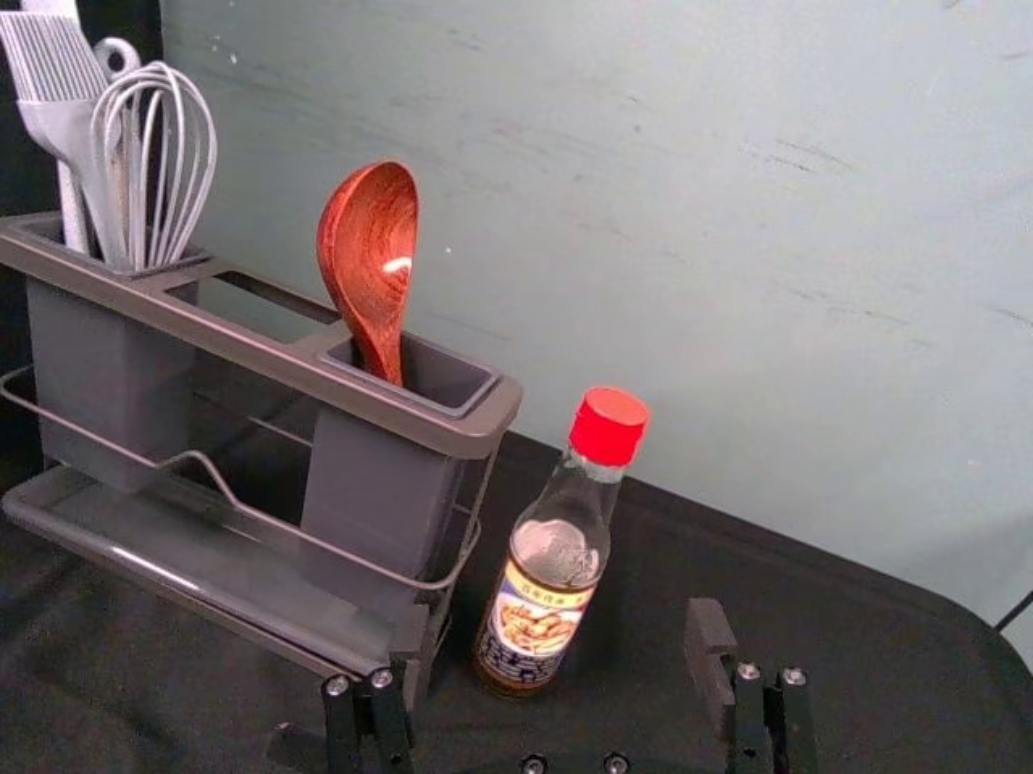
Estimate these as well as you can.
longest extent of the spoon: 7 cm
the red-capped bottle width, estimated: 4 cm
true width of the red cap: 3 cm
